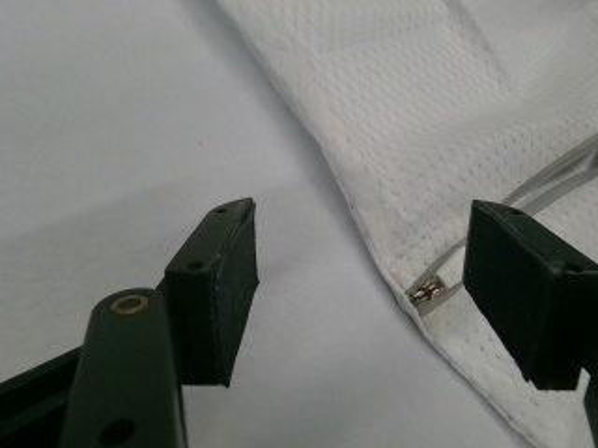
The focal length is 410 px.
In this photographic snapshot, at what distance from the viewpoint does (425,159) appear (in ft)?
0.566

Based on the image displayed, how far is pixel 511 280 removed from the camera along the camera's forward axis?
0.082 m

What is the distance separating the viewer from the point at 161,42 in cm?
16.4

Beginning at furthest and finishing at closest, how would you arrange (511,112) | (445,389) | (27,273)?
1. (511,112)
2. (445,389)
3. (27,273)

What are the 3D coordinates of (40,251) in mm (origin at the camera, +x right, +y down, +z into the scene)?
(-78, 8, 125)

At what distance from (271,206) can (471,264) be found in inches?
3.03

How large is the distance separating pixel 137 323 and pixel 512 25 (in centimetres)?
27.6

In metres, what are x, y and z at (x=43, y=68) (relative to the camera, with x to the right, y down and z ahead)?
(-0.090, -0.055, 0.146)

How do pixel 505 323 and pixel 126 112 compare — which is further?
pixel 126 112

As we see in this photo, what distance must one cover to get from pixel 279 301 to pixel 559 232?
145 millimetres

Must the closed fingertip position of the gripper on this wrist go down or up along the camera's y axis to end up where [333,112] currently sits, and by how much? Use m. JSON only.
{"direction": "up", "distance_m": 0.052}

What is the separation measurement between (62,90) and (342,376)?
0.139m

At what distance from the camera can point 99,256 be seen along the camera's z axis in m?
0.129

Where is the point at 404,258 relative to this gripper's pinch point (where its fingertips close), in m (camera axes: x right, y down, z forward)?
(0.024, 0.007, 0.042)

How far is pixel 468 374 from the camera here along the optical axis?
0.148m

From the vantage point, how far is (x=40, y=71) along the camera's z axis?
5.73 inches

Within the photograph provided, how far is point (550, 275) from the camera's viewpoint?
2.71 inches

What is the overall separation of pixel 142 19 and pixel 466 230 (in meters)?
0.159

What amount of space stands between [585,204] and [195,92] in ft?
0.656

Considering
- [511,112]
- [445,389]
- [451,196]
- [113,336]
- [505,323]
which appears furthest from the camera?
[511,112]

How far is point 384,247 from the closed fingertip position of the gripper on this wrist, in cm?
4.5

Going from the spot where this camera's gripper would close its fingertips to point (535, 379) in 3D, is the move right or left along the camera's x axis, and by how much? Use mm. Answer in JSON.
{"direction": "right", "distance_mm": 29}

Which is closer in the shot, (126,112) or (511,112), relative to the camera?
(126,112)

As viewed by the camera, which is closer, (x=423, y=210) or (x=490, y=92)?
(x=423, y=210)

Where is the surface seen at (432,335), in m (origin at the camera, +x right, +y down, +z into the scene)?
(0.050, 0.041, 0.148)

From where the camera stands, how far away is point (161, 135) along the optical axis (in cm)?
15.0

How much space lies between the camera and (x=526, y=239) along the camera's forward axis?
79 mm
